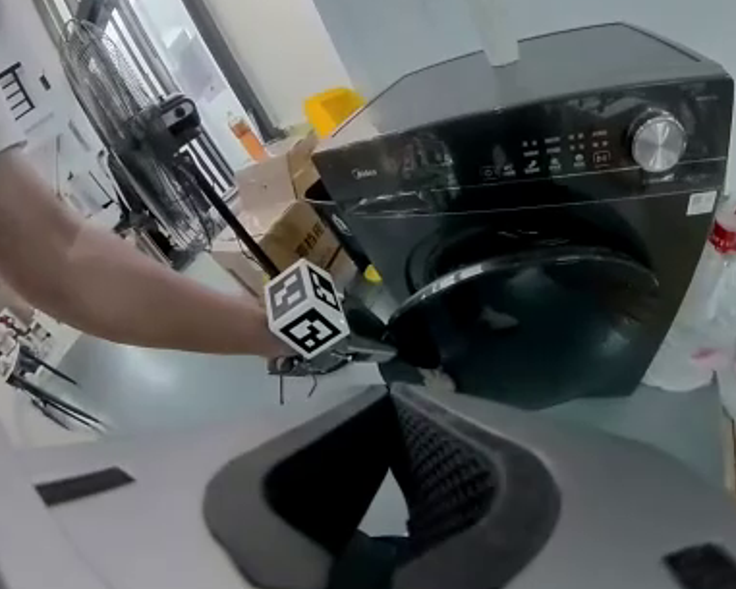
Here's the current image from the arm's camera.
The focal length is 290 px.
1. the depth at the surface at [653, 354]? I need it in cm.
47.5 centimetres
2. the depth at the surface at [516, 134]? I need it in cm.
27.5 centimetres
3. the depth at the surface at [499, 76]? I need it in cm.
34.3 centimetres
